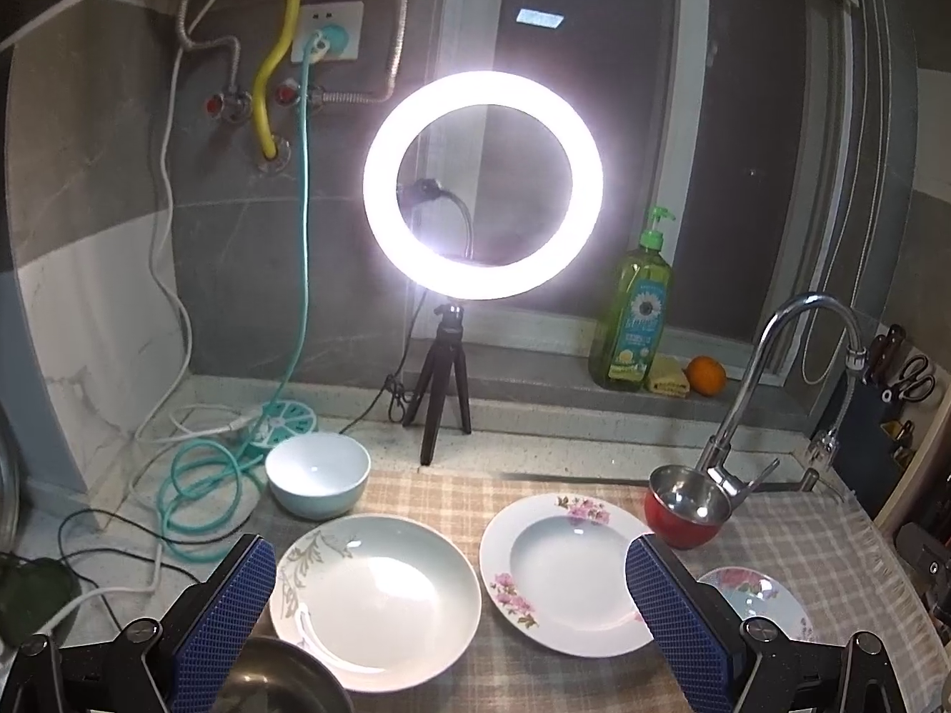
The estimated width of the pale white bowl is 106 mm.
The distance between the lens and the bright floral plate seen at x=763, y=599 is 359 mm.
As the crow flies, the pale white bowl seen at x=318, y=474 to the leaf-pattern plate seen at x=381, y=602 is 164 mm.
